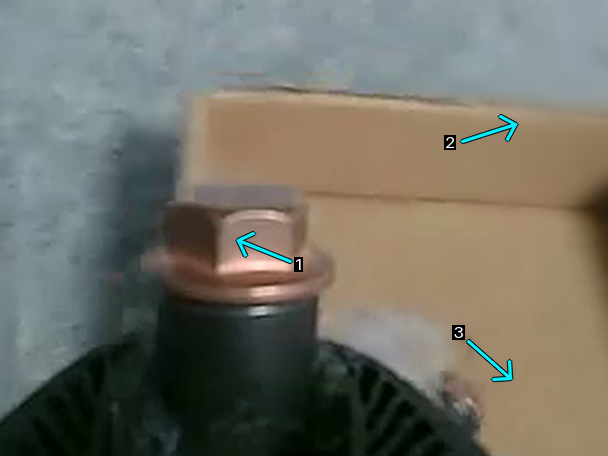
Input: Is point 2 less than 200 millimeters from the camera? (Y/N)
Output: N
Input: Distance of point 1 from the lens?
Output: 112 millimeters
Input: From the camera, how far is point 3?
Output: 293 millimeters
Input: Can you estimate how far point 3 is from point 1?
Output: 197 millimeters
